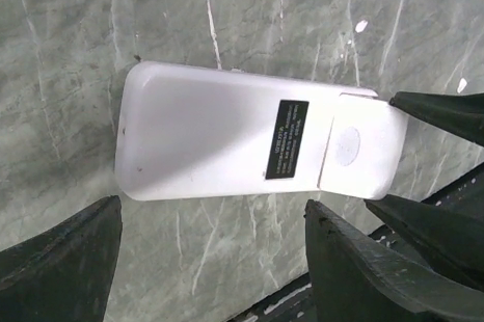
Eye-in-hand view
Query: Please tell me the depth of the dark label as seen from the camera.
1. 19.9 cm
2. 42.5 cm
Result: 1.
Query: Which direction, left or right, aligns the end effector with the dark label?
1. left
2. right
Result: 2.
